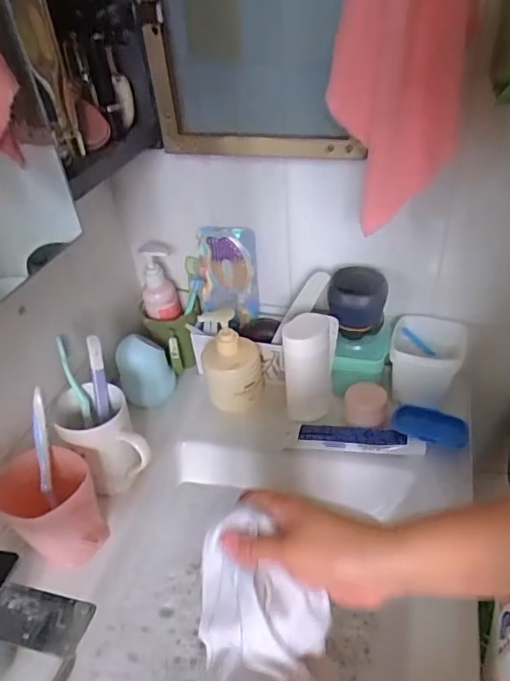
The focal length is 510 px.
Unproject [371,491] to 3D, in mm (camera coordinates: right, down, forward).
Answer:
(150, 195, 620)

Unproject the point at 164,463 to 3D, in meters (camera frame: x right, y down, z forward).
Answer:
(-0.119, 0.169, 0.684)

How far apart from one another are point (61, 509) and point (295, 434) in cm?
29.1

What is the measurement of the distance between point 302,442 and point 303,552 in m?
0.33

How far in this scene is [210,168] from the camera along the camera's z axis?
65.4cm

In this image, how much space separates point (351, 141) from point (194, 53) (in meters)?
0.28

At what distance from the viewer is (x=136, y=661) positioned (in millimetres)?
506

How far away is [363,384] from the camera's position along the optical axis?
2.205 ft

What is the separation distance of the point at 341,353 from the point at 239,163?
10.23 inches

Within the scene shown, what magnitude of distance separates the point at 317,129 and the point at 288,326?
0.42 meters

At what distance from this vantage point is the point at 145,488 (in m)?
0.67

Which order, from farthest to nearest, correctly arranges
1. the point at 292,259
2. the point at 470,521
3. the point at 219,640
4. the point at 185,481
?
the point at 292,259 → the point at 185,481 → the point at 219,640 → the point at 470,521

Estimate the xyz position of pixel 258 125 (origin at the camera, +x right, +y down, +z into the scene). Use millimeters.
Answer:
(12, -330, 874)

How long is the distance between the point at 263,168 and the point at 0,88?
0.30 metres

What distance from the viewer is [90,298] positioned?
69.7cm

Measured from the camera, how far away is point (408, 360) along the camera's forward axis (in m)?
0.63

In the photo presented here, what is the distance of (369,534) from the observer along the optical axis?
0.31 metres

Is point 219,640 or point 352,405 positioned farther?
point 352,405

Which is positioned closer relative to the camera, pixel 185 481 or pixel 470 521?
pixel 470 521

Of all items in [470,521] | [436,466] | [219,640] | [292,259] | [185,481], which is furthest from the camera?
[292,259]

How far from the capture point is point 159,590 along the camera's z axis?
58.1 centimetres

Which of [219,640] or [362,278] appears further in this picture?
[362,278]

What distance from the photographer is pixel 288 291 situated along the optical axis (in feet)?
2.52
